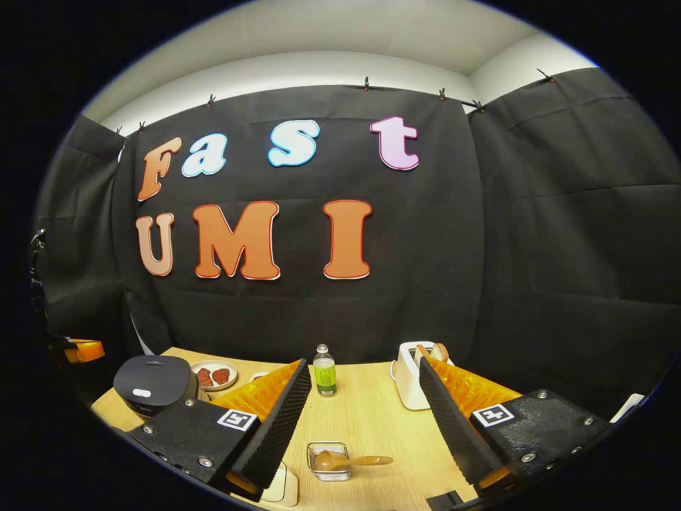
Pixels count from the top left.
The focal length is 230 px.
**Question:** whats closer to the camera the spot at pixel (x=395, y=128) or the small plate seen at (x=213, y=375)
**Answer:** The small plate seen at (x=213, y=375)

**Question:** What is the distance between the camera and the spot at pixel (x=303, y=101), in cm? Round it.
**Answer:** 76 centimetres

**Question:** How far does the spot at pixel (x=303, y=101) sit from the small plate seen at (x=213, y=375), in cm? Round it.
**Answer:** 129 centimetres

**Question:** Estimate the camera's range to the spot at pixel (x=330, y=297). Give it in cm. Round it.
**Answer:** 82 centimetres

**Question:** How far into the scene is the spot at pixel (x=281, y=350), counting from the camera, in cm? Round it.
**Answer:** 84 centimetres

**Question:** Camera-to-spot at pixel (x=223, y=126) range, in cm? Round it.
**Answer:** 76 centimetres

